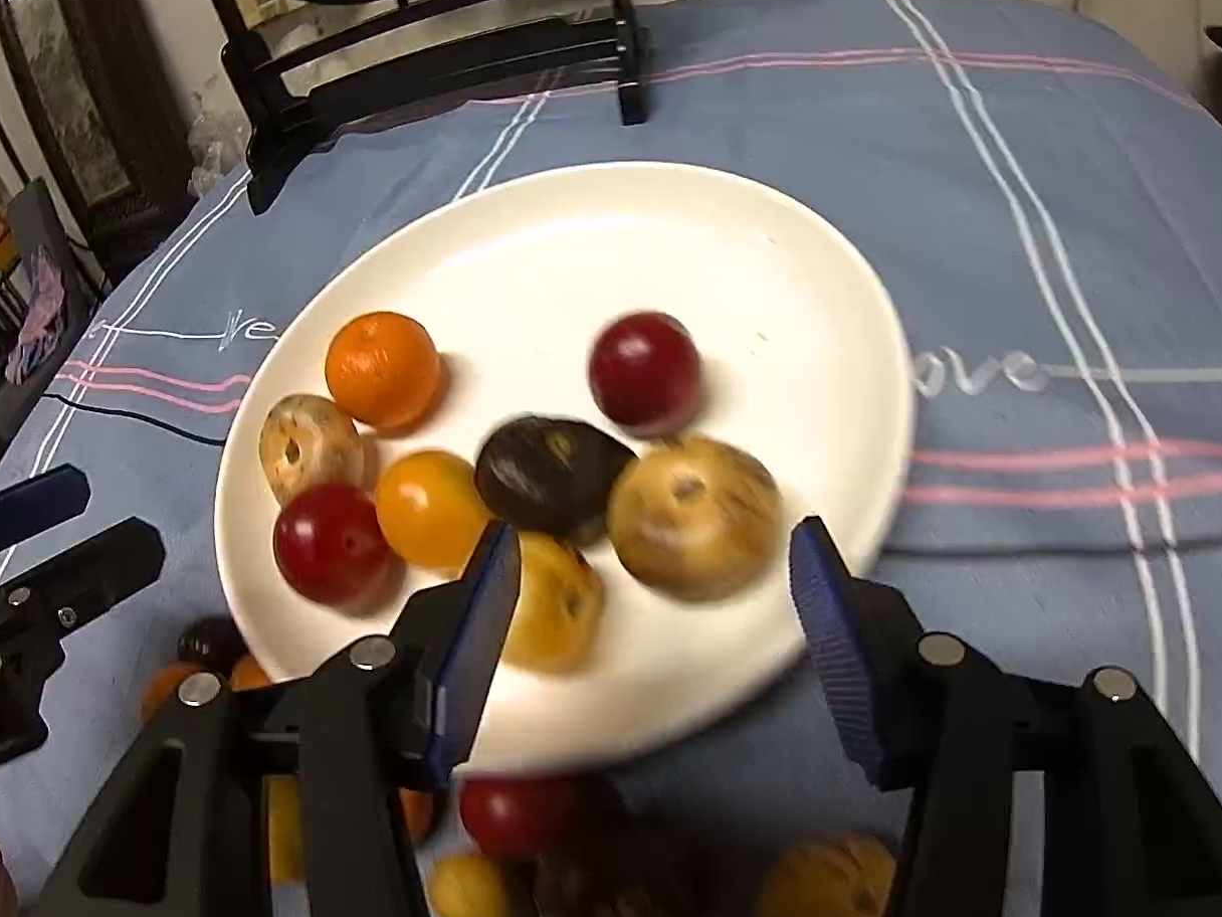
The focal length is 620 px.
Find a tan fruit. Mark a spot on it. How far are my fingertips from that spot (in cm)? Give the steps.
Where the fingertips would meet: pixel (664, 546), depth ≈ 12.9 cm
Tan fruit: pixel (694, 517), depth ≈ 15.0 cm
Forward = object depth − fingertip depth = 15.0 − 12.9 = 2.1 cm
Right of the fingertips ≈ 0.8 cm
Down from the fingertips ≈ -0.2 cm
Distance = √(forward² + right² + down²) = √(2.1² + 0.8² + (-0.2)²) = 2.3 cm
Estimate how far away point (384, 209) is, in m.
0.359
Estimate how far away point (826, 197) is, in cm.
28.1
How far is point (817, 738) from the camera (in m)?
0.137
